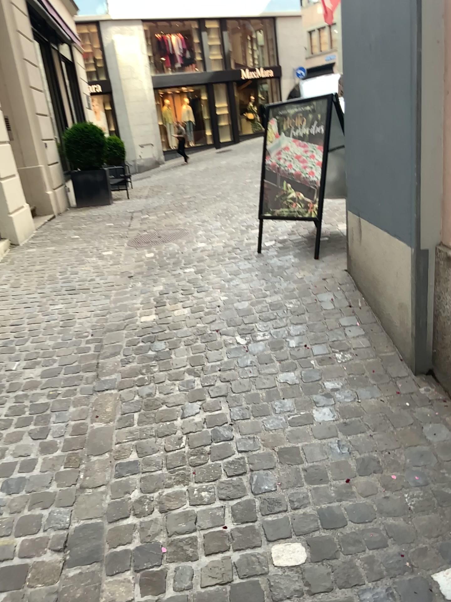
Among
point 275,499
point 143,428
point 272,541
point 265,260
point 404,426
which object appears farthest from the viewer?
point 265,260

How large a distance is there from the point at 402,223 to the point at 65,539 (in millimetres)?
1814

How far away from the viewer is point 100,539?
1717 mm

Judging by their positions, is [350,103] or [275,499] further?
[350,103]

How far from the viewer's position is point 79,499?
1892 millimetres

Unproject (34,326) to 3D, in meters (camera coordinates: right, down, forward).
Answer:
(-1.25, 0.17, 3.27)

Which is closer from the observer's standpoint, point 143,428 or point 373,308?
point 143,428

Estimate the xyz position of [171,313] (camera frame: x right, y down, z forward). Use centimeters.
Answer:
(-34, 8, 320)

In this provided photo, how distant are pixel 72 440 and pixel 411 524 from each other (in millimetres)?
1399

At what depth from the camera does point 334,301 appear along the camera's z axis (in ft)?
9.79

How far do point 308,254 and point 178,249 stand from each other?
1273 millimetres

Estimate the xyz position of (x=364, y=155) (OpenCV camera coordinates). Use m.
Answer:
(0.73, -0.76, 2.60)

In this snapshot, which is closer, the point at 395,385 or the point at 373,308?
the point at 395,385

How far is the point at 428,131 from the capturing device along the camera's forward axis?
1.92 metres

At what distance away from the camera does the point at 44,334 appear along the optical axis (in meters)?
3.16

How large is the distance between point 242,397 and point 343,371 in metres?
0.50

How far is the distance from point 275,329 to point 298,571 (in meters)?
1.45

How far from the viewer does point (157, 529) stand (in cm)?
172

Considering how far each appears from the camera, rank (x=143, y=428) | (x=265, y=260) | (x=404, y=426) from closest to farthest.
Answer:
(x=404, y=426)
(x=143, y=428)
(x=265, y=260)

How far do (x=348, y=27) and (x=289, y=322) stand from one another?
157 cm

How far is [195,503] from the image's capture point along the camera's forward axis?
1.79 metres

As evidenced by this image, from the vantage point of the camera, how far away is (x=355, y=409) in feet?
6.99

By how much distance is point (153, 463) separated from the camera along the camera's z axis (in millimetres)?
2010
